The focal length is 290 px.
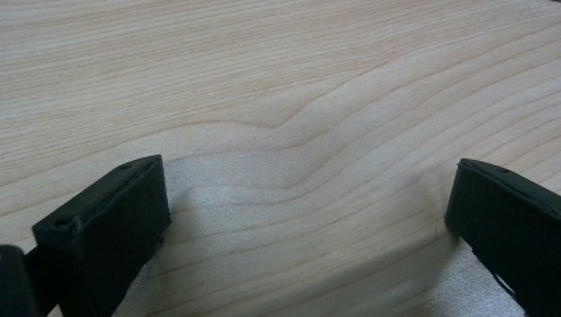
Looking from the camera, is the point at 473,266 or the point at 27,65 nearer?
the point at 473,266

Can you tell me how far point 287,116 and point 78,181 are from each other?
8.6 centimetres

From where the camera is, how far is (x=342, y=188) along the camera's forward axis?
111 millimetres

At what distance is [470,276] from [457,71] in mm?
89

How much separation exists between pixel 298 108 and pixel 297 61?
2.5cm

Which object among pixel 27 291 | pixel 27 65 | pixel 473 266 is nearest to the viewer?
pixel 27 291

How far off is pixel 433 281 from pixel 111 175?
108 millimetres

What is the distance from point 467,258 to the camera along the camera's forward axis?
104mm

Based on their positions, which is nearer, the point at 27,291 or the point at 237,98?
the point at 27,291

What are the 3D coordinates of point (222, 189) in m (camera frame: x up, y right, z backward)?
(-0.012, -0.022, -0.110)

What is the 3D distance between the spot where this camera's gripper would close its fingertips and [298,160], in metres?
0.007

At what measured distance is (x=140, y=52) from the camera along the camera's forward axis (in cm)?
13.4

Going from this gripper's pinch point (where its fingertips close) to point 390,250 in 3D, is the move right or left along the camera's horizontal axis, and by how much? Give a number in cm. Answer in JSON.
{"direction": "right", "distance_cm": 3.0}

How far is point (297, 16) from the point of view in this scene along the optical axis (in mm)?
143

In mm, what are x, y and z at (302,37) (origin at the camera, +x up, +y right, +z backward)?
(58, 10, -137)

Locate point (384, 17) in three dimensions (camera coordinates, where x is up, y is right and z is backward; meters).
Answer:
(0.071, 0.052, -0.144)

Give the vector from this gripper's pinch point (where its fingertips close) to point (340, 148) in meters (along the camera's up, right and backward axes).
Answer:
(0.012, 0.015, -0.003)

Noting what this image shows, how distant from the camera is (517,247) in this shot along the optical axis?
0.064 meters

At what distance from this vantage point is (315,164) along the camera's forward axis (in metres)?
0.114

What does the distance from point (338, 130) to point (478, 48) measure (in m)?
0.085

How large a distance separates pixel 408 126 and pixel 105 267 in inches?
4.54

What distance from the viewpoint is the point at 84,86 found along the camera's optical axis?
12.4 cm

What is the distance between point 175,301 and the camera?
92 mm

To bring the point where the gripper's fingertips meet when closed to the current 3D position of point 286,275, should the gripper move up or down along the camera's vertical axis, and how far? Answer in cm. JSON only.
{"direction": "down", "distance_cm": 3.3}

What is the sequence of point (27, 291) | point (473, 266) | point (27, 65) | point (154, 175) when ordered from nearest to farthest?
point (27, 291) < point (154, 175) < point (473, 266) < point (27, 65)

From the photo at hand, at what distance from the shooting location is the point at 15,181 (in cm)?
11.0
